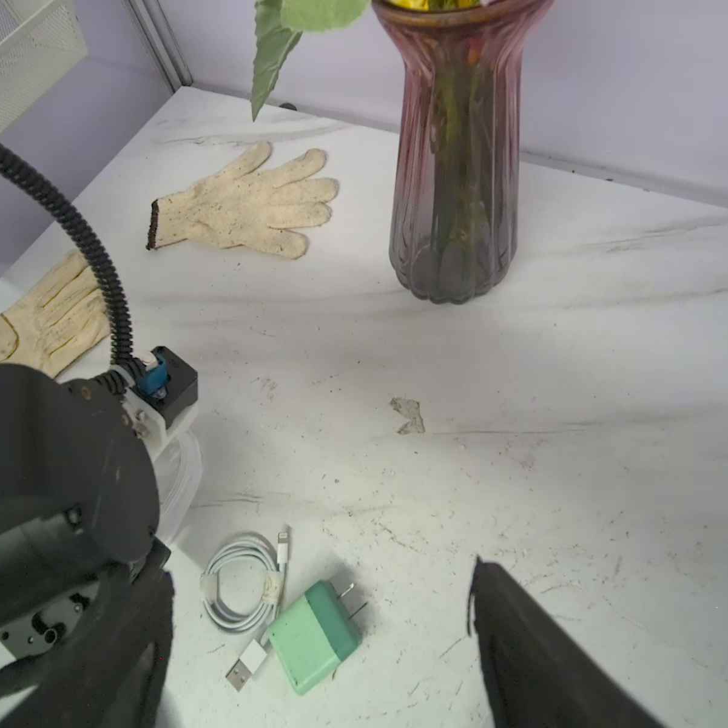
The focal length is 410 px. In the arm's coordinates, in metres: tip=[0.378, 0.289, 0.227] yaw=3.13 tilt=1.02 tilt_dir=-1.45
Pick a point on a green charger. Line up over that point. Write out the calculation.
Green charger: at (314, 638)
Going straight down, the gripper lands at: (386, 609)
Gap right in the picture ≈ -0.043 m
Gap up in the picture ≈ -0.014 m
Picture right, in the arm's axes = (cos(yaw), sin(yaw)) = (cos(3.13), sin(3.13)) = (-1.000, 0.012)
Picture up, in the arm's axes = (-sin(yaw), cos(yaw)) = (-0.012, -1.000)
Move = gap right × picture right + gap up × picture up = -0.043 × (-1.000, 0.012) + (-0.014) × (-0.012, -1.000) = (0.043, 0.013) m
Goal = tip + move = (0.378, 0.289) + (0.043, 0.013) = (0.421, 0.302) m
Distance to move = √(0.043² + 0.013²) = 0.045 m
Lined up before the move (within 0.02 m)? 0.045 ≥ 0.02, so no
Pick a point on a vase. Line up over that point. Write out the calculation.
Vase: at (455, 193)
Going straight down, the gripper lands at: (386, 609)
Gap right in the picture ≈ 0.072 m
Gap up in the picture ≈ 0.224 m
Picture right, in the arm's axes = (cos(yaw), sin(yaw)) = (cos(3.13), sin(3.13)) = (-1.000, 0.012)
Picture up, in the arm's axes = (-sin(yaw), cos(yaw)) = (-0.012, -1.000)
Move = gap right × picture right + gap up × picture up = 0.072 × (-1.000, 0.012) + 0.224 × (-0.012, -1.000) = (-0.075, -0.223) m
Goal = tip + move = (0.378, 0.289) + (-0.075, -0.223) = (0.303, 0.066) m
Distance to move = √((-0.075)² + (-0.223)²) = 0.235 m
Lined up before the move (within 0.02 m)? 0.235 ≥ 0.02, so no
